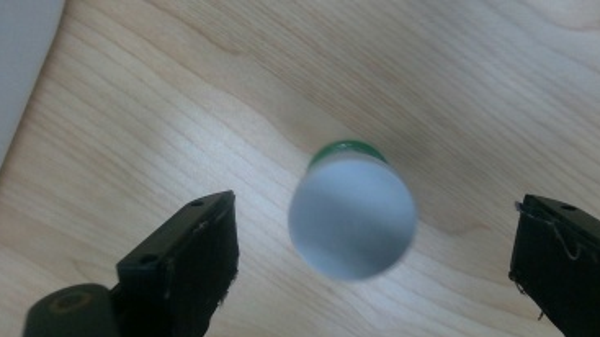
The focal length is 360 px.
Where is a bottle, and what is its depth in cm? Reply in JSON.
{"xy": [350, 218], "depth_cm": 10.9}
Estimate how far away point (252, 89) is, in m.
0.151
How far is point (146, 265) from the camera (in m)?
0.061
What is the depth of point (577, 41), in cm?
14.5
